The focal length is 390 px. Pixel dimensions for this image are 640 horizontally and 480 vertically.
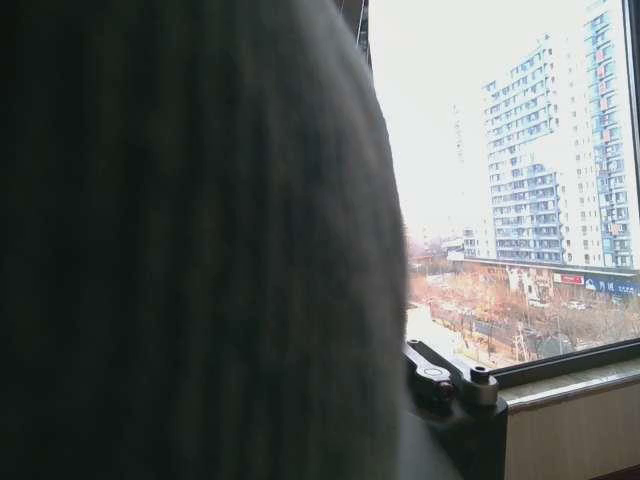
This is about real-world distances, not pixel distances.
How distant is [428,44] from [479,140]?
37.6cm

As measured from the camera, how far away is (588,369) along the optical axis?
54.98 inches

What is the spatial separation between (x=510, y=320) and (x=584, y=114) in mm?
827

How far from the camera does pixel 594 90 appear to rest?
4.796 ft

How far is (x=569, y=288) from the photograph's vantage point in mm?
1471

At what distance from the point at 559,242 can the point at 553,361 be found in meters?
0.436

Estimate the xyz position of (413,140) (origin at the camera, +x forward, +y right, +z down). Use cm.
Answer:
(133.4, 32.9, -34.8)

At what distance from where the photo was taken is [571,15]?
142.5cm

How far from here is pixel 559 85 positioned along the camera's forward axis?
1407 millimetres

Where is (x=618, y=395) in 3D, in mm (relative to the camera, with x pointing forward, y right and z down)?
(1282, 1000, 511)

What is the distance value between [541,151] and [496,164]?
196 mm

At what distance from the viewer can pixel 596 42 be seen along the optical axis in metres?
1.456

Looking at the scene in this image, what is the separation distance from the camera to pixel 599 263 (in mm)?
1492

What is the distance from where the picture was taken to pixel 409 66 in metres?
1.320

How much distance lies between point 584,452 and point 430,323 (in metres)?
0.632

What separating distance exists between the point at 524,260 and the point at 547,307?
20.8 centimetres

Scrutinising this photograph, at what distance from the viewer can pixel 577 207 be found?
146.5 cm

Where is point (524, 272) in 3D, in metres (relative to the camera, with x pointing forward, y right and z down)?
(1.434, 0.765, 0.113)
